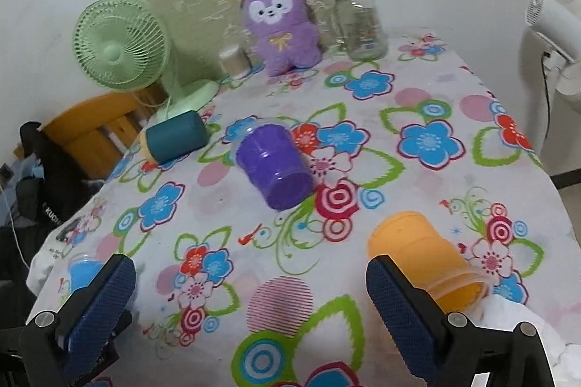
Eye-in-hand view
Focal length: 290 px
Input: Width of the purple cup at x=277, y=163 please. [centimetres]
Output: 5.9cm.
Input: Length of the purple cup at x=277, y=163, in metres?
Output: 0.092m.
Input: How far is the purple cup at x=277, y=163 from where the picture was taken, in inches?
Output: 11.1in.
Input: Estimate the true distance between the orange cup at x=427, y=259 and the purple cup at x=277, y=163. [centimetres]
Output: 17.4cm.
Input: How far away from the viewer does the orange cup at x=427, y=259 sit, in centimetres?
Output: 13.6cm.
